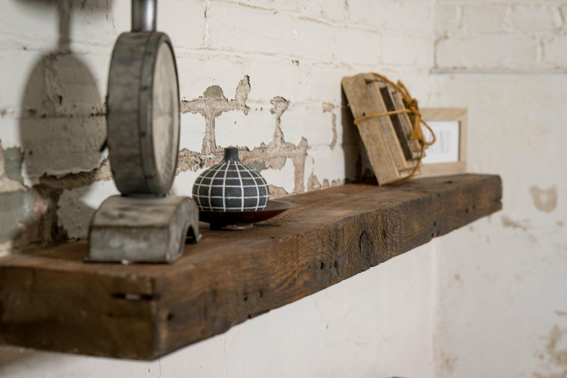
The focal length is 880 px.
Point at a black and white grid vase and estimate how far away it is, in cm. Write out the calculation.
Position in the image: (230, 186)
Edges: (193, 185), (267, 188)
Size in pixels = sqrt((267 - 193)^2 + (188 - 185)^2) = 74 px
Physical size ≈ 12.6 cm
Depth = focal length * physical size / size in pixels = 880 * 12.6 / 74 = 149.8 cm
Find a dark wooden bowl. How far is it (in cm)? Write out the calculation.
Position in the image: (242, 216)
Edges: (199, 220), (294, 205)
Size in pixels = sqrt((294 - 199)^2 + (220 - 205)^2) = 96 px
Physical size ≈ 16.4 cm
Depth = focal length * physical size / size in pixels = 880 * 16.4 / 96 = 150.3 cm
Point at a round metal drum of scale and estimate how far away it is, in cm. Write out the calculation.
Position in the image: (143, 113)
Edges: (143, 31), (143, 193)
Size in pixels = 193 - 31 = 162 px
Physical size ≈ 23.5 cm
Depth = focal length * physical size / size in pixels = 880 * 23.5 / 162 = 127.7 cm
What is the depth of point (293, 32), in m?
1.995
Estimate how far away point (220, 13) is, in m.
1.767
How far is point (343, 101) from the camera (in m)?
2.207
